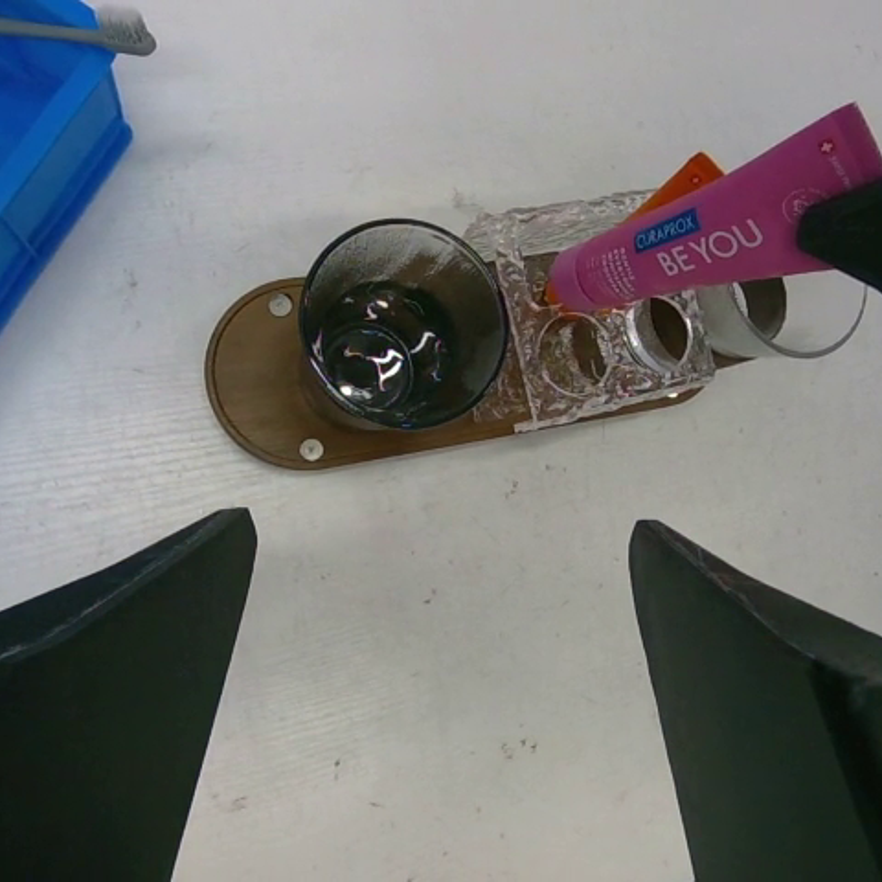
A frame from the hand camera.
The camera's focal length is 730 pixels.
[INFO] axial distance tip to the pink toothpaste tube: 12cm.
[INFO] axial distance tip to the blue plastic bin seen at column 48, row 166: 22cm.
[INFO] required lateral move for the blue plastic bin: Left.
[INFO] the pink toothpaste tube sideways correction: Right: 9cm.
